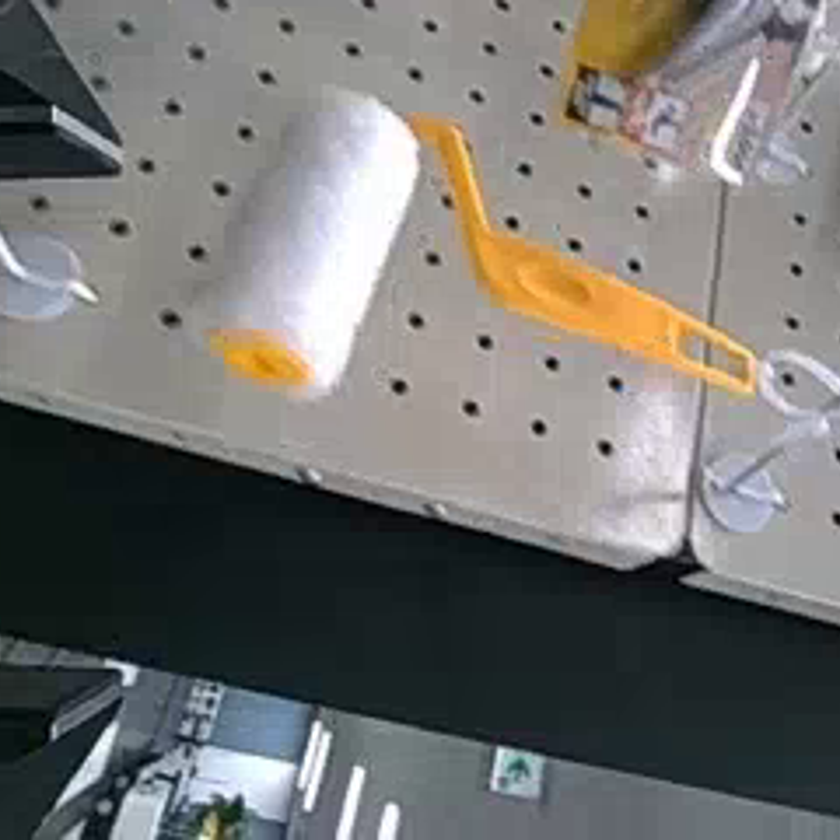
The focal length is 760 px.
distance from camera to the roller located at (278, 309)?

182 mm.

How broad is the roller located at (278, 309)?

39 mm.

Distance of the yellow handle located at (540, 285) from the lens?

219 mm.

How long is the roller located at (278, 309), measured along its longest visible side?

83 mm.

